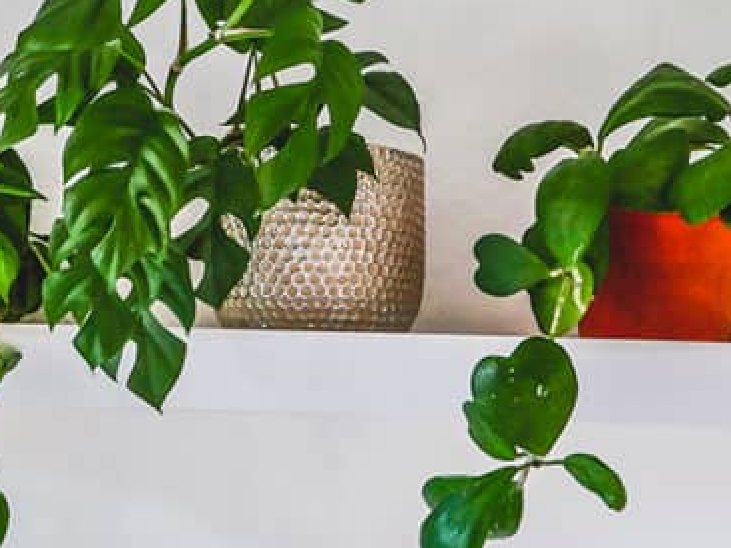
Compute the norm of the vector from the plant pot located at (341, 258) to the white floating shelf located at (425, 373). I need it in m. -> 0.11 meters
Compute the norm of the vector from pixel (654, 323) to the red planter located at (668, 279). I need it in m. -> 0.03 meters
Compute the norm of the vector from pixel (680, 389) to pixel (363, 523). I need it in m. -> 0.37 meters
I'm trying to figure out if the red planter located at (668, 279) or pixel (363, 523) is closer to the camera. Which? -> The red planter located at (668, 279)
Farther one, the plant pot located at (341, 258) or pixel (92, 32)? -> The plant pot located at (341, 258)
Please verify whether the lens is less than 3 meters from the white floating shelf. True or false? -> True
What distance is pixel (680, 389) from the camera at in m? -> 1.44 meters
